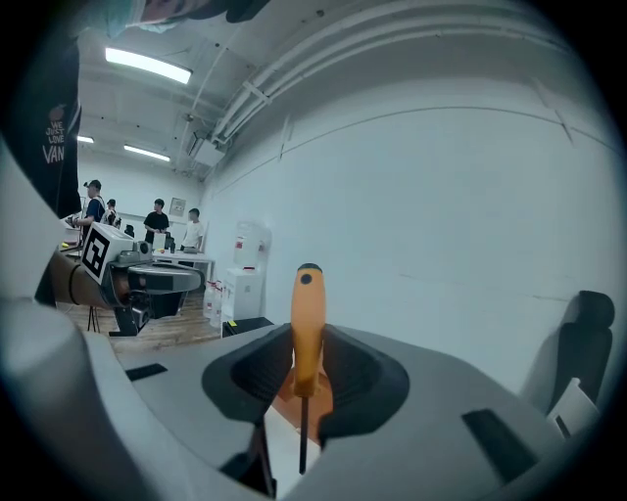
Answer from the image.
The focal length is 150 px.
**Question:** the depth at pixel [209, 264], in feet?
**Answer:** 7.5 feet.

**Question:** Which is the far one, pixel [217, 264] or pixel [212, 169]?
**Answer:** Pixel [212, 169].

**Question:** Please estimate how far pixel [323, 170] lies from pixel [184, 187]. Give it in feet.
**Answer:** 15.3 feet.

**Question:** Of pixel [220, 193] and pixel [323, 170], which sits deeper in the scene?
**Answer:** Pixel [220, 193].

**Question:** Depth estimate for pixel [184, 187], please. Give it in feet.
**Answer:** 11.0 feet.

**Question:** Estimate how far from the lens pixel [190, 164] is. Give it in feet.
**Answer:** 9.6 feet.

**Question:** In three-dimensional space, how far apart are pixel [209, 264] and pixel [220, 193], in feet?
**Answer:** 4.6 feet.

